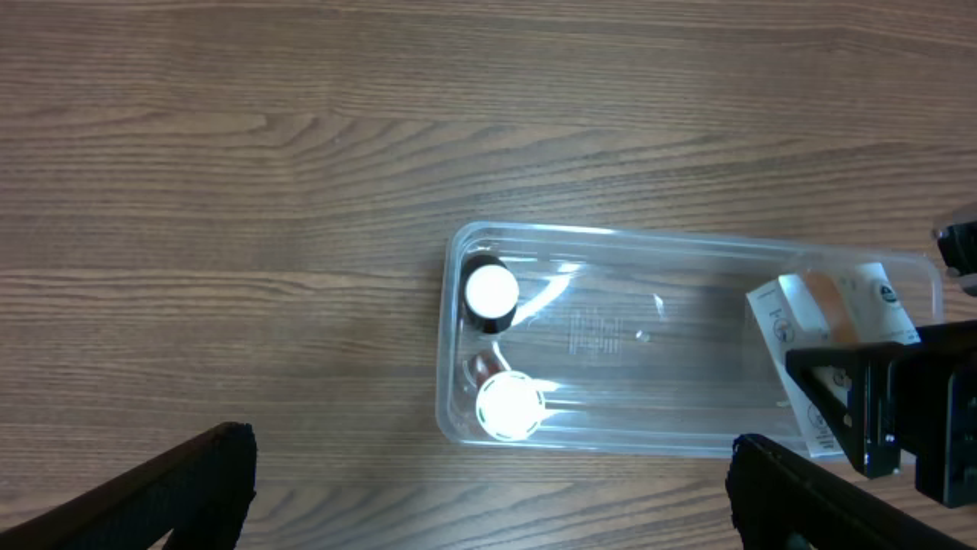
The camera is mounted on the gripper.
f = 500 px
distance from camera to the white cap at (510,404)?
~24.2 cm
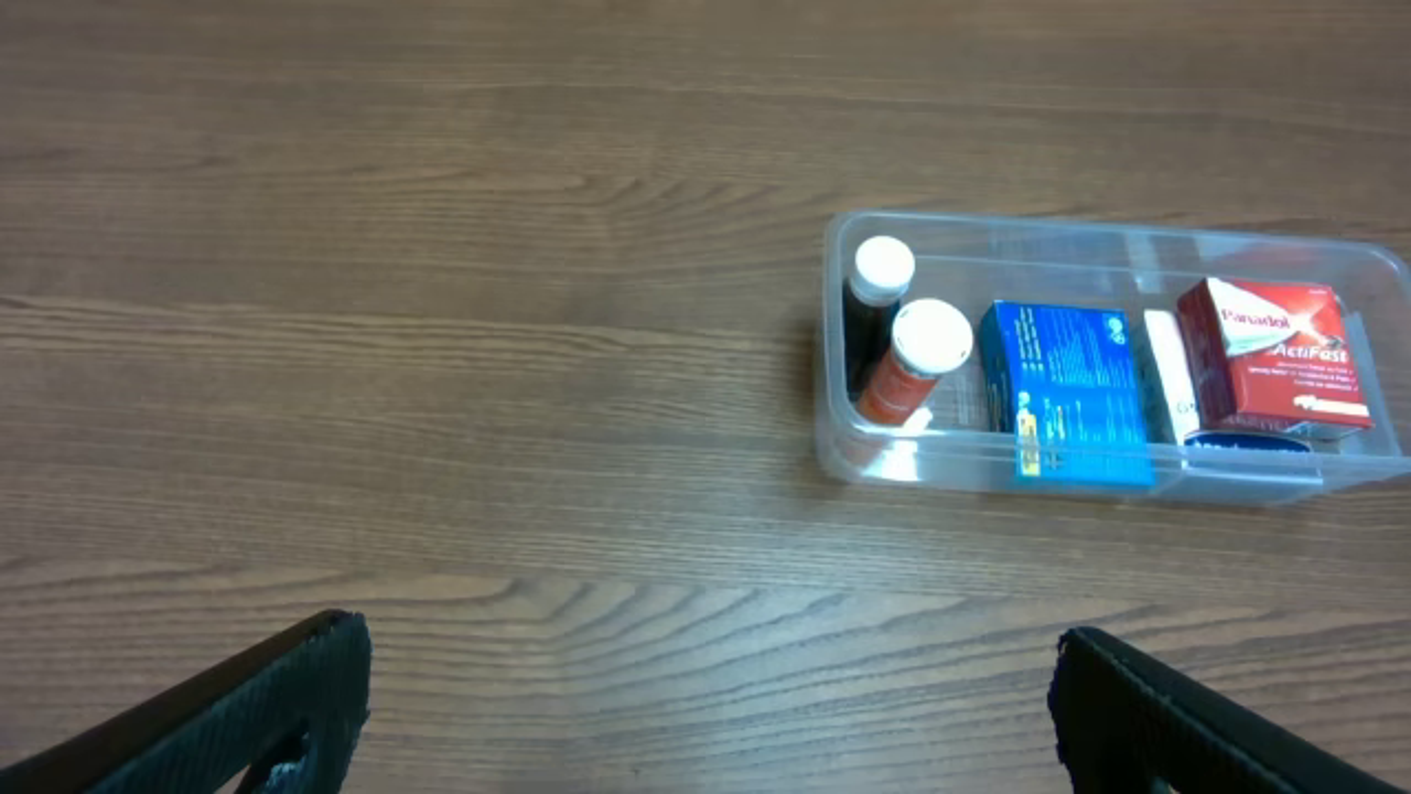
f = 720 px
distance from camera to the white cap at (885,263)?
~34.9 cm
